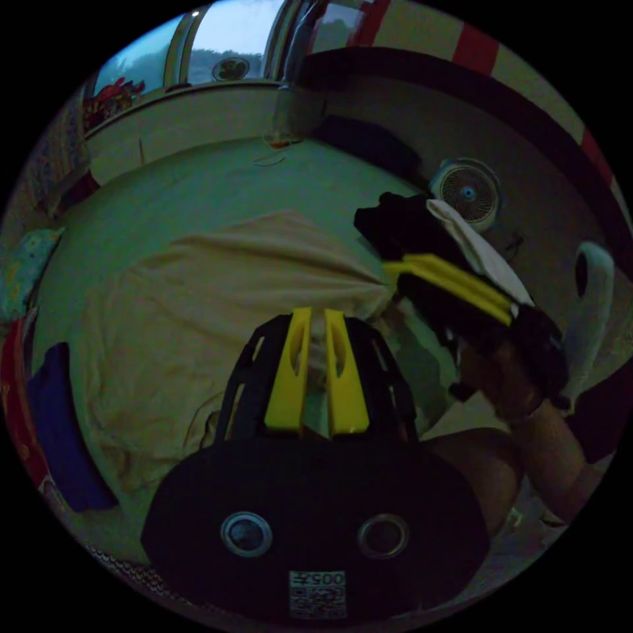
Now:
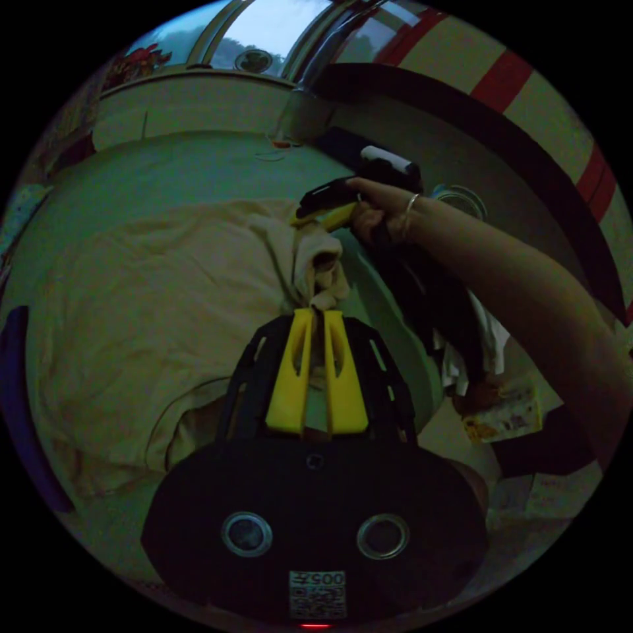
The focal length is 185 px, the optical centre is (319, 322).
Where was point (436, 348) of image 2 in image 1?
[449, 338]
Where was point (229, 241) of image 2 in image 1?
[239, 261]
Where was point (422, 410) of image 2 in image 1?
[436, 403]
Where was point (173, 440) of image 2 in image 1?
[205, 436]
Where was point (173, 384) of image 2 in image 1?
[203, 392]
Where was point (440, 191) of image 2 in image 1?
[447, 166]
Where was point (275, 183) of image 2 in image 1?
[278, 190]
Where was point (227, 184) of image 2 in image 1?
[232, 200]
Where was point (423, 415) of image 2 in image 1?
[437, 408]
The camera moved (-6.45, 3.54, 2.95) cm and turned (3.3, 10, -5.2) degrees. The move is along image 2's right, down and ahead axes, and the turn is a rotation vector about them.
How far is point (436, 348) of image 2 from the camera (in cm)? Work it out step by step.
Same point in image 1: (449, 338)
Lens distortion: too large to triangulate
Estimated depth ≈ 51.1 cm
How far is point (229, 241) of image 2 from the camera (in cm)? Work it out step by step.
Same point in image 1: (239, 261)
Lens distortion: too large to triangulate
Estimated depth ≈ 41.8 cm
